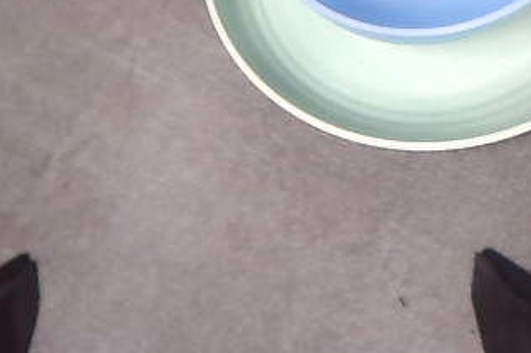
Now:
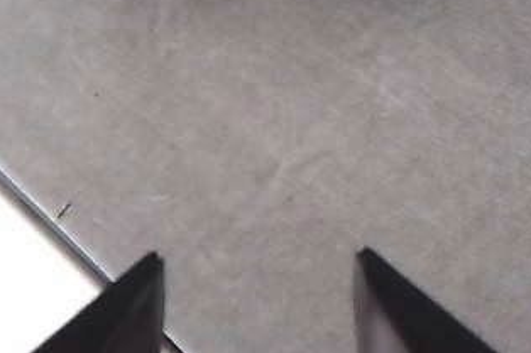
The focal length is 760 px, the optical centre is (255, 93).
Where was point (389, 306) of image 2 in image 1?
on the gripper
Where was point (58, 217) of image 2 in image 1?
out of view
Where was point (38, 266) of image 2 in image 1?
out of view
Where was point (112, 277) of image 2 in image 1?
out of view
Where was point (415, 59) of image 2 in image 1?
[164, 37]
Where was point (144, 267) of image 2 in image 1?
on the gripper
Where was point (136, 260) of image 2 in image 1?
out of view
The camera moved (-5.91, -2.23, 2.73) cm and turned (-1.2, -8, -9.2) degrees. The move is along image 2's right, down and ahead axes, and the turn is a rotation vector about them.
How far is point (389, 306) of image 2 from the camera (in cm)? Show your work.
In image 1: it moves with the camera, so can't triangulate
Depth ≈ 10.1 cm
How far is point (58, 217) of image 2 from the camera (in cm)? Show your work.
In image 1: out of view, so can't triangulate
Depth ≈ 37.0 cm
